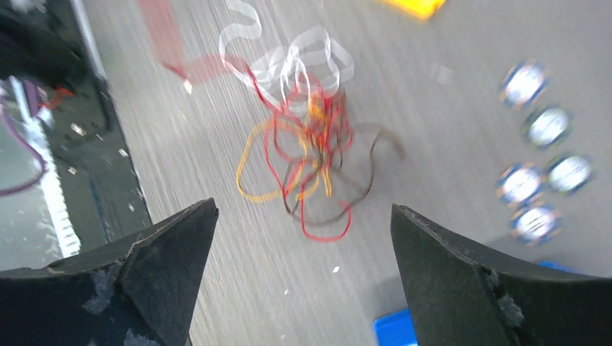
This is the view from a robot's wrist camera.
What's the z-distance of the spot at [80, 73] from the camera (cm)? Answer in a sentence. It's 38.8 cm away.
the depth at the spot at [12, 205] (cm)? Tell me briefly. Depth: 40.5 cm.
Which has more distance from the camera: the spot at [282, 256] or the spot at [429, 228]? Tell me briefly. Looks like the spot at [282, 256].
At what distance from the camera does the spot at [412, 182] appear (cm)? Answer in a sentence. The spot at [412, 182] sits about 33.6 cm away.
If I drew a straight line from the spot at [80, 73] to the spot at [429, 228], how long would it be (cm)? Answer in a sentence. It comes to 45.5 cm.
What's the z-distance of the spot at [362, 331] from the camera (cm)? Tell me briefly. About 33.7 cm from the camera.
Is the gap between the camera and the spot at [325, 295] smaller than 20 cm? no
